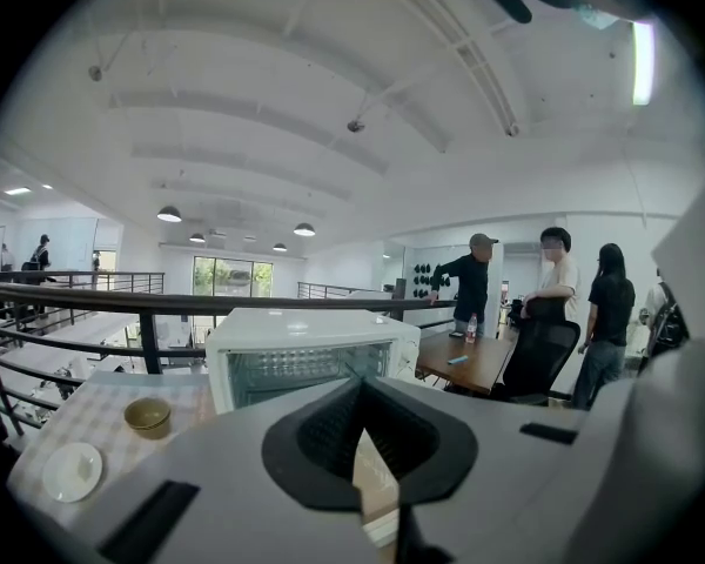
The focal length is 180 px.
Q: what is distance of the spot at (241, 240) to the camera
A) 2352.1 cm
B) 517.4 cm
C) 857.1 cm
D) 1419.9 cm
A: B) 517.4 cm
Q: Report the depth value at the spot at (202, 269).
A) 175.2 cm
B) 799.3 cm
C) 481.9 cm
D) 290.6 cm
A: C) 481.9 cm
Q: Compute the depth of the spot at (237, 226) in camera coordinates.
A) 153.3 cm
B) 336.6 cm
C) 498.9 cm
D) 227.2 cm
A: C) 498.9 cm
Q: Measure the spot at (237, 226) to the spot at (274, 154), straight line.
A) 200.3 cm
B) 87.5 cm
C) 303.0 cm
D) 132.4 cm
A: C) 303.0 cm
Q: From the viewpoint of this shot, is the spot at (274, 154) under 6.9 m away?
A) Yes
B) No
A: A) Yes
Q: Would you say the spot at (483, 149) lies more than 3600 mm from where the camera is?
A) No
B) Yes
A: A) No
